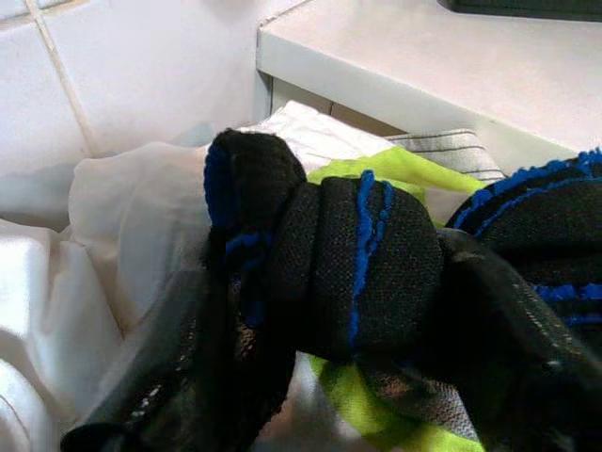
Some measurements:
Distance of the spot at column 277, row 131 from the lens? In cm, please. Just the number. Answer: 22.7
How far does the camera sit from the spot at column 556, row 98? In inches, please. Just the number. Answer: 10.4
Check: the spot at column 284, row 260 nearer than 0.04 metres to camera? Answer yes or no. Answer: No
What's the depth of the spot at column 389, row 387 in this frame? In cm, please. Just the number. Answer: 8.7
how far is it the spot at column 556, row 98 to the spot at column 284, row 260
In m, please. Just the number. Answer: 0.286
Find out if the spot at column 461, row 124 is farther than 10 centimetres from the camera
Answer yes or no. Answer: Yes
